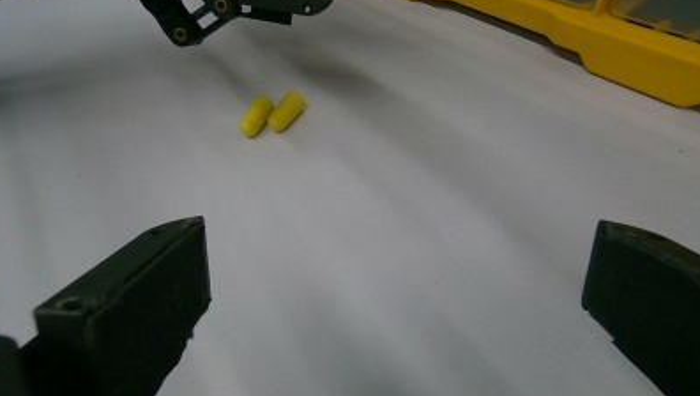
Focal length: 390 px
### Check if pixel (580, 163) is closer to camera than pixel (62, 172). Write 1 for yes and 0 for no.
1

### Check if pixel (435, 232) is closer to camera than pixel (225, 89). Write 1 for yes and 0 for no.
1

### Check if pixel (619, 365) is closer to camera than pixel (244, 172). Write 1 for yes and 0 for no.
1

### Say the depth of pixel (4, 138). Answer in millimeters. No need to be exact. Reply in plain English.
255 mm, roughly.

